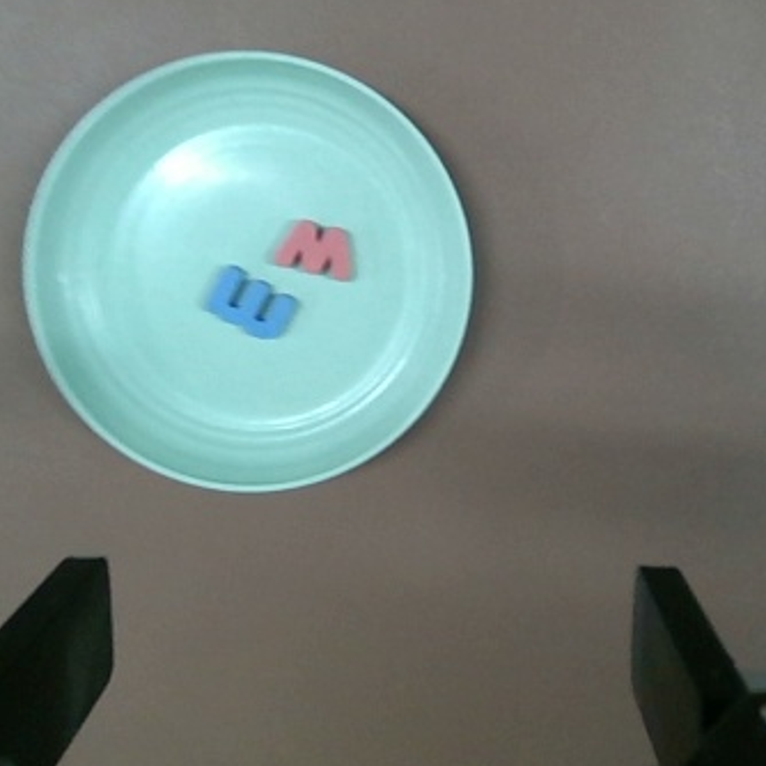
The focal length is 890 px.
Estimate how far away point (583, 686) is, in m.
0.460
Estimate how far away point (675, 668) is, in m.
0.122
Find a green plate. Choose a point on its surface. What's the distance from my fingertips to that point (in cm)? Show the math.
Where the fingertips would meet: at (373, 609), depth ~ 16.4 cm
Green plate: at (184, 182), depth ~ 41.5 cm
Ahead = object depth - fingertip depth = 41.5 - 16.4 = 25.1 cm
Right of the fingertips ~ -10.4 cm
Down from the fingertips ~ -10.5 cm
Straight-line distance = sqrt(ahead**2 + right**2 + down**2) = sqrt(25.1**2 + (-10.4)**2 + (-10.5)**2) = 29.1 cm
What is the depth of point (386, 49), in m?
0.421
